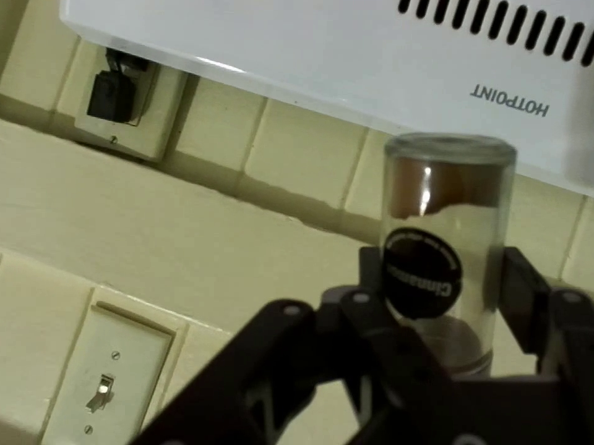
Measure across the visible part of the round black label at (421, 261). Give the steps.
Physical size ≈ 2.9 cm
Endpoints: (421, 230), (421, 317)
Size in the image = 317 − 230 = 87 px
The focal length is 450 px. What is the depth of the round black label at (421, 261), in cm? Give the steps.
Distance from the camera = focal length × physical size / size in the image = 450 × 2.9 / 87 = 15.0 cm
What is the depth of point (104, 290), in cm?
35.3
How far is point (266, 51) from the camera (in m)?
0.283
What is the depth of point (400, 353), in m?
0.094
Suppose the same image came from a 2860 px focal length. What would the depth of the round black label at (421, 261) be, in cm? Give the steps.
Distance from the camera = focal length × physical size / size in the image = 2860 × 2.9 / 87 = 95.3 cm
